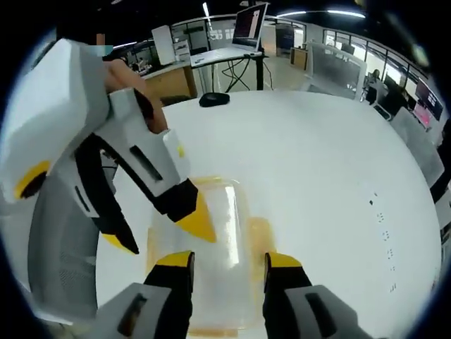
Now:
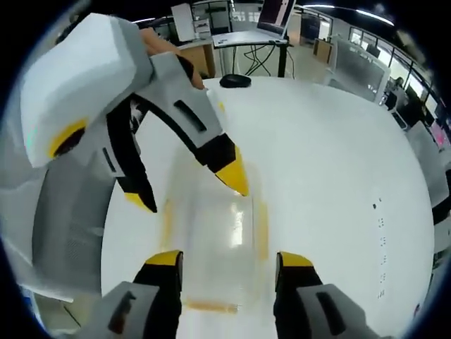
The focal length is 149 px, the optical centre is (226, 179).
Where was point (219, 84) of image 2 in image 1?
[199, 104]
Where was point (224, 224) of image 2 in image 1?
[215, 247]
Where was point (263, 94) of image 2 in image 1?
[243, 109]
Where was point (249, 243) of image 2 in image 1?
[245, 260]
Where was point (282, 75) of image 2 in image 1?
[261, 88]
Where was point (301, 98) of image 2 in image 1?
[281, 107]
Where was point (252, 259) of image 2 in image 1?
[249, 278]
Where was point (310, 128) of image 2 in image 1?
[293, 136]
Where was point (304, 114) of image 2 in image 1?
[285, 123]
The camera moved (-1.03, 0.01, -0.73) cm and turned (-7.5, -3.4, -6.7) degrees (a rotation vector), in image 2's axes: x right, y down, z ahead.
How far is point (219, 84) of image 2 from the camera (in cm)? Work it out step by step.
Match in image 1: (199, 104)
Lens distortion: too large to triangulate
Estimated depth ≈ 42.4 cm
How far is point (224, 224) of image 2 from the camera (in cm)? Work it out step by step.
Match in image 1: (215, 247)
Lens distortion: small
With the camera's turn undone = (215, 247) rotated by (7.5, 3.4, 6.7) degrees = (218, 223)
Disparity in x = 218 − 224 = -6 px, too small to triangulate
Estimated depth ≈ 22.0 cm
